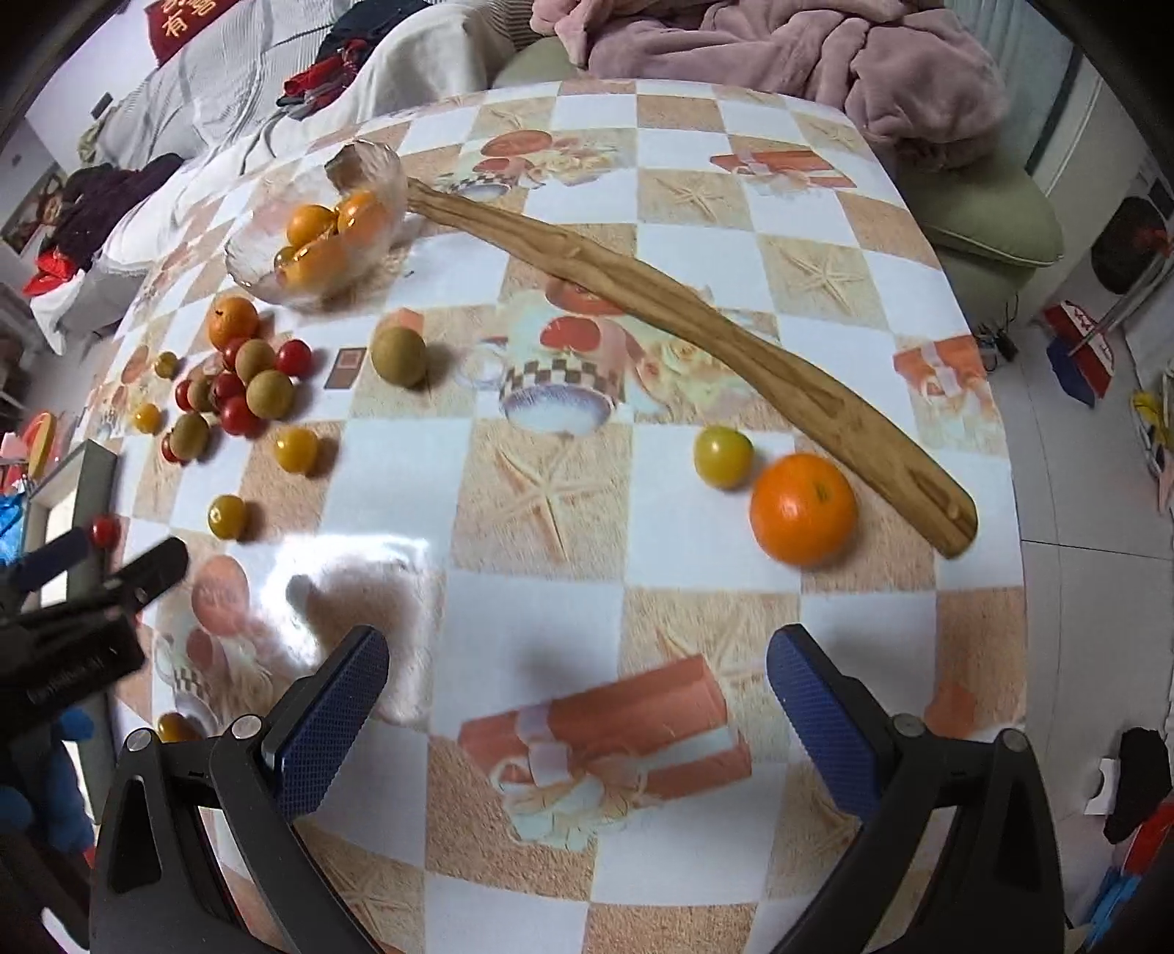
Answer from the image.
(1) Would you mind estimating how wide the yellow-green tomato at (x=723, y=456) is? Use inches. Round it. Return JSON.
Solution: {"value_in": 1}
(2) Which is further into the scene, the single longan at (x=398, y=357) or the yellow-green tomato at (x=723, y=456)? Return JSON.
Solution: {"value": "single longan"}
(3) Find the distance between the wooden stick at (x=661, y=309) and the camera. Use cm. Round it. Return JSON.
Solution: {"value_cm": 18}
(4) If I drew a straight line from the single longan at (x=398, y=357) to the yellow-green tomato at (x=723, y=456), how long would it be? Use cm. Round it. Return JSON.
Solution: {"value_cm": 14}
